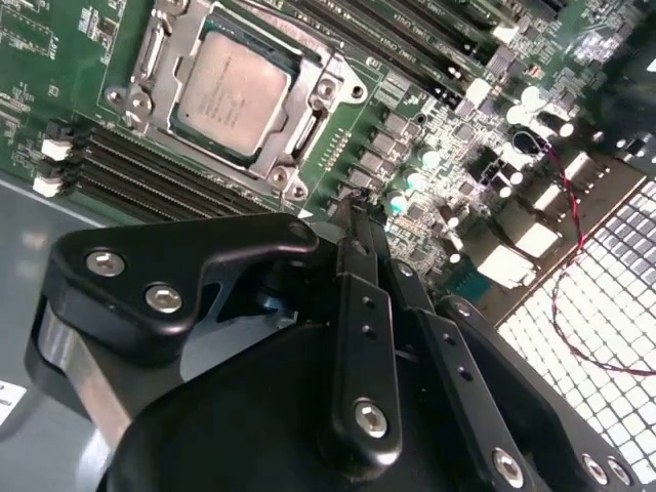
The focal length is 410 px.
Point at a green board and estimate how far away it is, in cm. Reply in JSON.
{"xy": [431, 154], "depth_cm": 18.8}
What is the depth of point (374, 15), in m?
0.165
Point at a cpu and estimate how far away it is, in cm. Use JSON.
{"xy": [229, 92], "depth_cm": 17.4}
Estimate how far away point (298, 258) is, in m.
0.108
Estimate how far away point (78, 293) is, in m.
0.066
